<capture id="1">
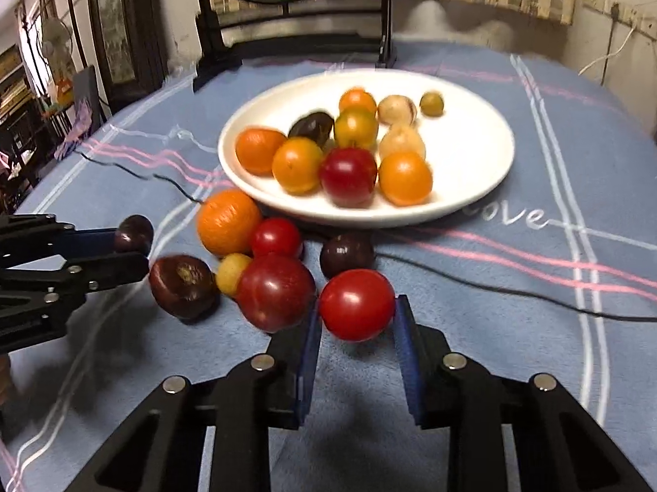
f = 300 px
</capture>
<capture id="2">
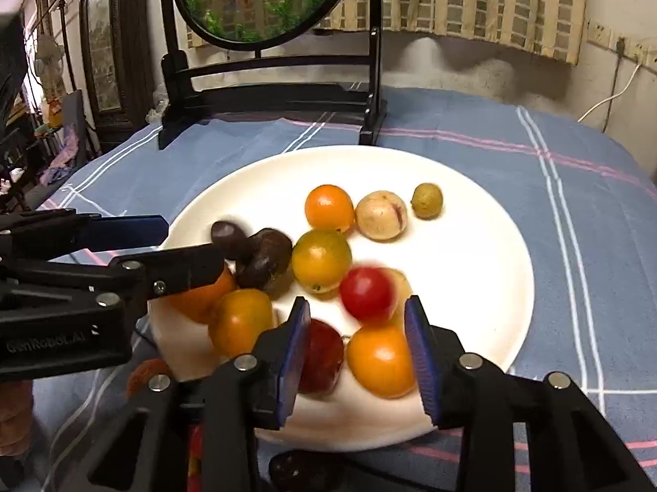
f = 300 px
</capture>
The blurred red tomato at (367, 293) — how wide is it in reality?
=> 2.7 centimetres
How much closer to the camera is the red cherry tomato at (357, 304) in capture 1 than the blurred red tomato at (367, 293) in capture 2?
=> 2.8 centimetres
